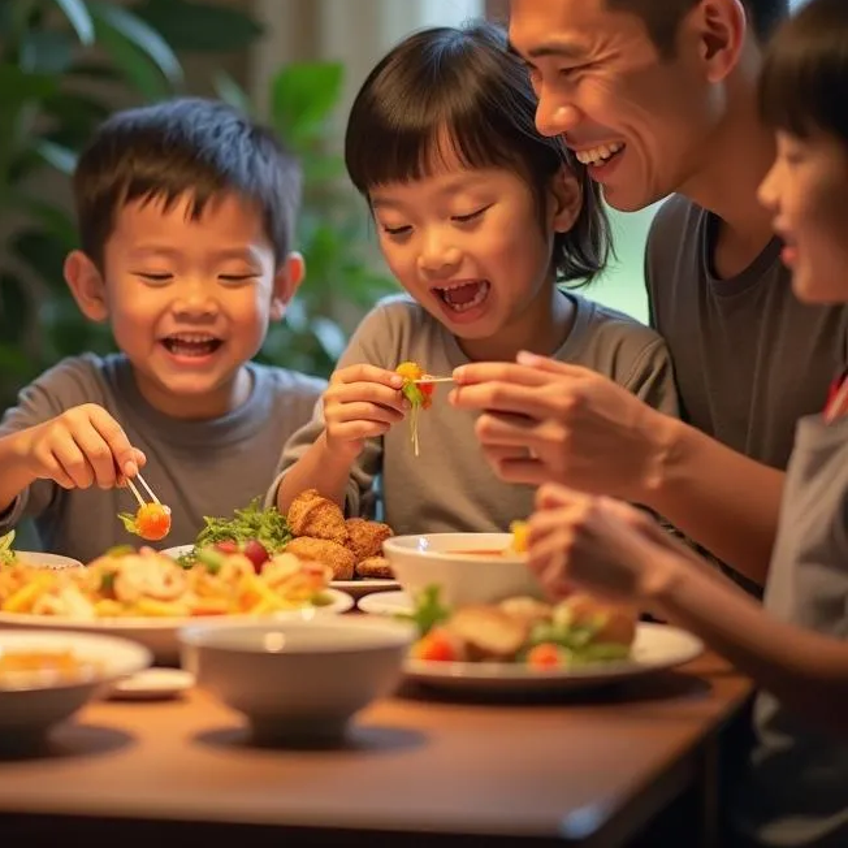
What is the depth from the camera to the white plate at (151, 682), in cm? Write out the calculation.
Edge pixels: (116, 685), (193, 685)
Actual size across the view ≈ 4.8 cm
Apparent size = 193 - 116 = 77 px
Focal length ≈ 3460 px
Depth = focal length × actual size / apparent size = 3460 × 4.8 / 77 = 215.7 cm
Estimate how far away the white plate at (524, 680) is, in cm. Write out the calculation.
Edge pixels: (411, 685), (701, 642)
Actual size across the view ≈ 17.8 cm
Apparent size = √((701 - 411)² + (685 - 642)²) = 293 px
Depth = focal length × actual size / apparent size = 3460 × 17.8 / 293 = 210.2 cm
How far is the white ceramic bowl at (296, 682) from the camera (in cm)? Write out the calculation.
Edge pixels: (180, 645), (411, 645)
Actual size across the view ≈ 13.3 cm
Apparent size = 411 - 180 = 231 px
Depth = focal length × actual size / apparent size = 3460 × 13.3 / 231 = 199.2 cm
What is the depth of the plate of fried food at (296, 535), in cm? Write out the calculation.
Edge pixels: (174, 548), (390, 584)
Actual size across the view ≈ 16.1 cm
Apparent size = √((390 - 174)² + (584 - 548)²) = 219 px
Depth = focal length × actual size / apparent size = 3460 × 16.1 / 219 = 254.4 cm
